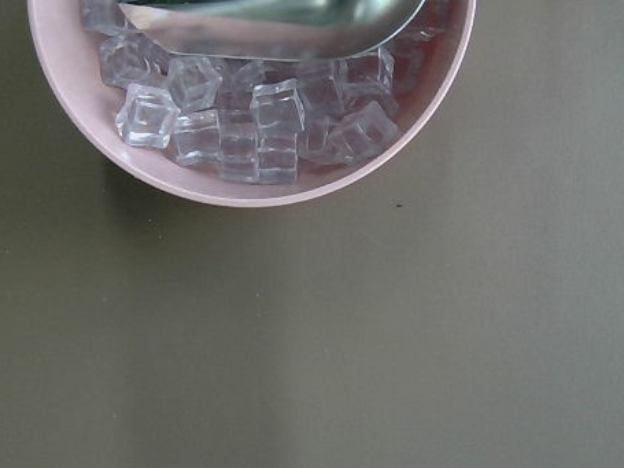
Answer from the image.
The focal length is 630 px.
Find a scoop. Give the pixel, then the depth in m. Answer not visible if you can't see it. (x=254, y=50), 0.30 m
Work out how far the surface at (x=525, y=250) is from the camera's viewpoint. A rough figure will do. Close to 0.37 m.
